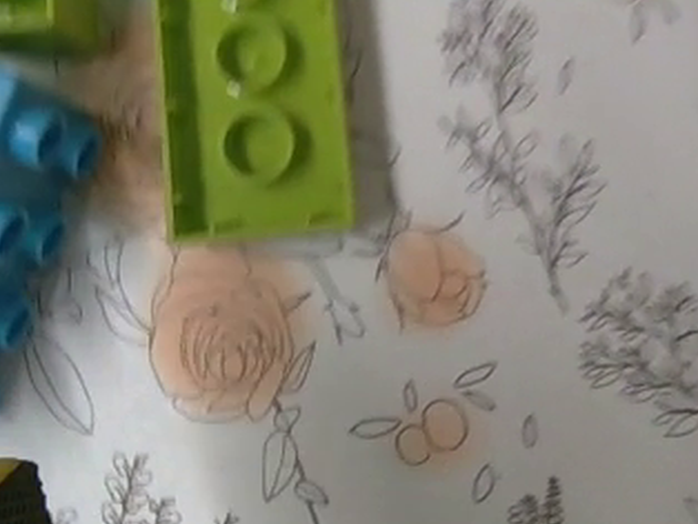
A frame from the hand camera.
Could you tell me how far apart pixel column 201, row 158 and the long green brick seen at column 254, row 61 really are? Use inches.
0.8 in.

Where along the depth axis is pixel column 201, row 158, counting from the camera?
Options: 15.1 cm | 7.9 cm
15.1 cm

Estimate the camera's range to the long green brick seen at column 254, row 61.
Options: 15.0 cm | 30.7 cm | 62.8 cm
15.0 cm

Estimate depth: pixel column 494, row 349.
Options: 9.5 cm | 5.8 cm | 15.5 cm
15.5 cm

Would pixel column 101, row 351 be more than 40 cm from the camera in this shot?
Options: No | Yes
No

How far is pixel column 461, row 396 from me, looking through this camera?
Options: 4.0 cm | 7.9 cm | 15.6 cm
15.6 cm

